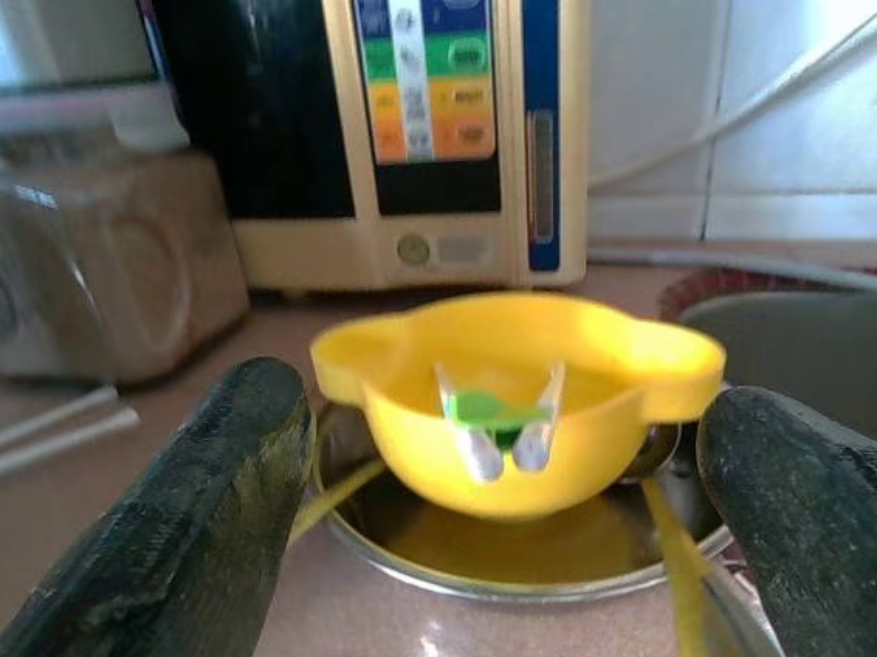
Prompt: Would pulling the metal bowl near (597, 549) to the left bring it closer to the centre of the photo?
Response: Yes.

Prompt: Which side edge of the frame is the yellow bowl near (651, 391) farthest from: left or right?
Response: Left.

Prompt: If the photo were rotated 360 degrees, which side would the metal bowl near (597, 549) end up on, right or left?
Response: Right.

